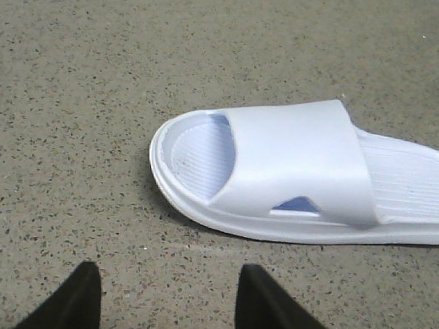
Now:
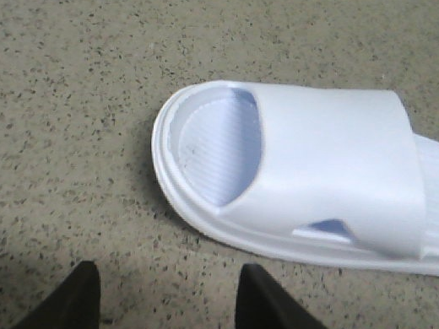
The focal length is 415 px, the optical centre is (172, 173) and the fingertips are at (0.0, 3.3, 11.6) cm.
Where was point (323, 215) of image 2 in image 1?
[292, 194]
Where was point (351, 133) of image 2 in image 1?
[305, 132]
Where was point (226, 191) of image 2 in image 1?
[213, 189]
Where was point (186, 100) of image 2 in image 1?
[173, 125]
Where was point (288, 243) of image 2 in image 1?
[270, 223]
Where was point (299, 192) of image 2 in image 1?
[269, 179]
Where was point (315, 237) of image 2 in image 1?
[289, 215]
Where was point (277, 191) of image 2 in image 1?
[251, 180]
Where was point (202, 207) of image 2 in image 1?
[194, 200]
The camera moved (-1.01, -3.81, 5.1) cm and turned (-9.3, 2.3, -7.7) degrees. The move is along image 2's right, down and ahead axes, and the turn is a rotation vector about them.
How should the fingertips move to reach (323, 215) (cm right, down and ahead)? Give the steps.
Same point in image 1: (292, 194)
Lens distortion: small
Without the rotation = (292, 194) rotated by (9.3, -2.3, 7.7) degrees = (275, 141)
Parallax in y = 141 - 215 = -74 px
Pixels from centre = 141 - 173 = -32 px
Depth = (focal length · move down - pixels from centre · move ahead) / parallax = (415 · (-3.81) - (-32) · 5.1) / (-74) = (-1581.15 - (-163.2)) / (-74) = -1417.95 / (-74) = 19.2 cm
Right of the camera = (x - centre x) · depth / focal length = (323 - 172) · 19.2 / 415 = 7.0 cm
Down from the camera = (y - centre y) · depth / focal length = (215 - 173) · 19.2 / 415 = 1.9 cm
Offset = (right, down, depth) - fingertips = (7.0, 1.9, 19.2) - (0.0, 3.3, 11.6) = (7.0, -1.4, 7.6) cm
Between the fingers? no
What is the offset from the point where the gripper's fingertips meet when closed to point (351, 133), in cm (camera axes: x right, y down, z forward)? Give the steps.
Same point in image 1: (305, 132)
Lens distortion: small
Without the rotation = (305, 132) rotated by (9.3, -2.3, 7.7) degrees = (299, 81)
Parallax in x = 299 - 351 = -52 px
Pixels from centre = 299 - 172 = 127 px
Depth = (focal length · move right - pixels from centre · move ahead) / parallax = (415 · (-1.01) - 127 · 5.1) / (-52) = (-419.15 - 647.7) / (-52) = -1066.85 / (-52) = 20.5 cm
Right of the camera = (x - centre x) · depth / focal length = (351 - 172) · 20.5 / 415 = 8.8 cm
Down from the camera = (y - centre y) · depth / focal length = (133 - 173) · 20.5 / 415 = -2.0 cm
Offset = (right, down, depth) - fingertips = (8.8, -2.0, 20.5) - (0.0, 3.3, 11.6) = (8.8, -5.3, 8.9) cm
Between the fingers? no
